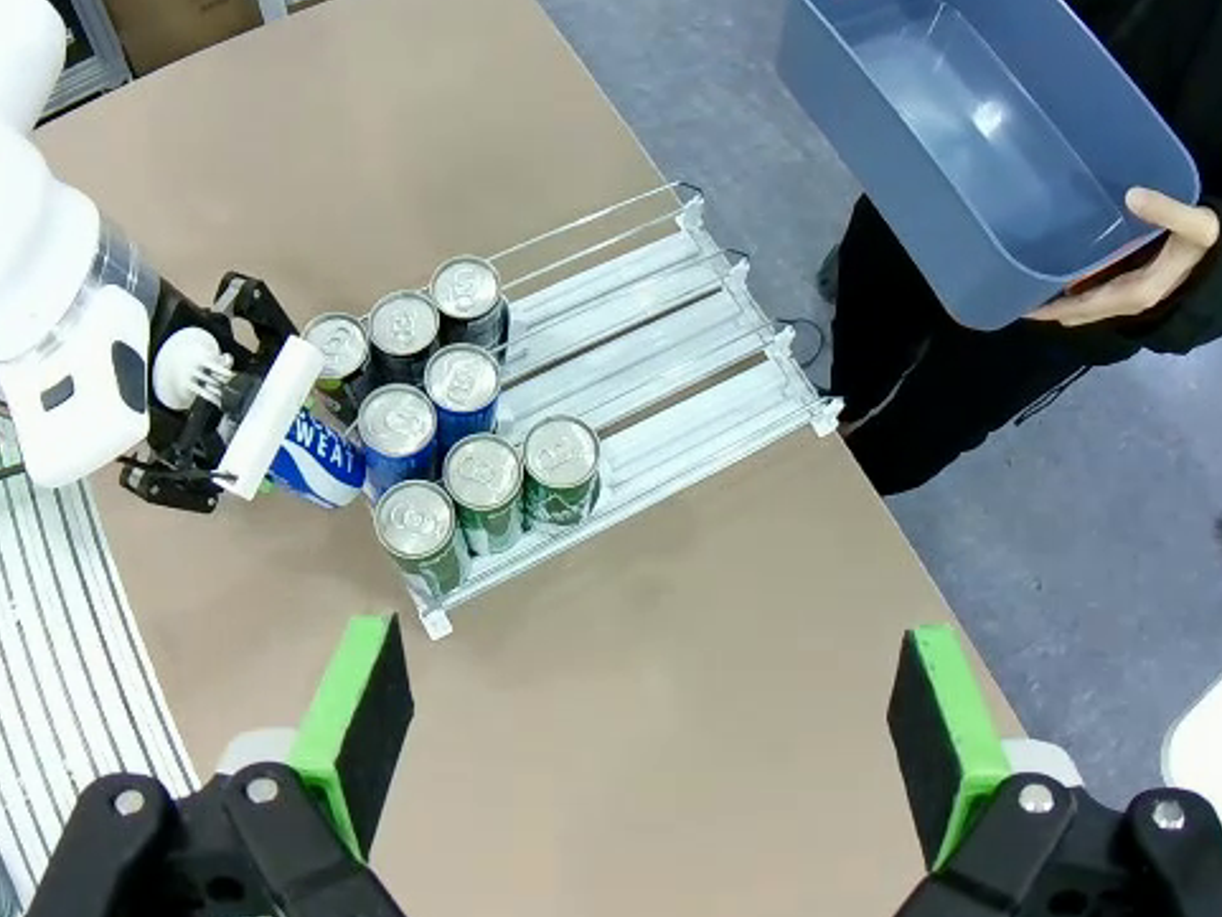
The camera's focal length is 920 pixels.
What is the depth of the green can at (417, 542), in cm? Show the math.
Actual size ≈ 4.4 cm
Endpoints: (394, 557), (452, 521)
Size in the image = √((452 − 394)² + (557 − 521)²) = 68 px
Distance from the camera = focal length × actual size / size in the image = 920 × 4.4 / 68 = 59.5 cm
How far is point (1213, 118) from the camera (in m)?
0.57
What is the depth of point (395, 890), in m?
0.59
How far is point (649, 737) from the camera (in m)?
0.66
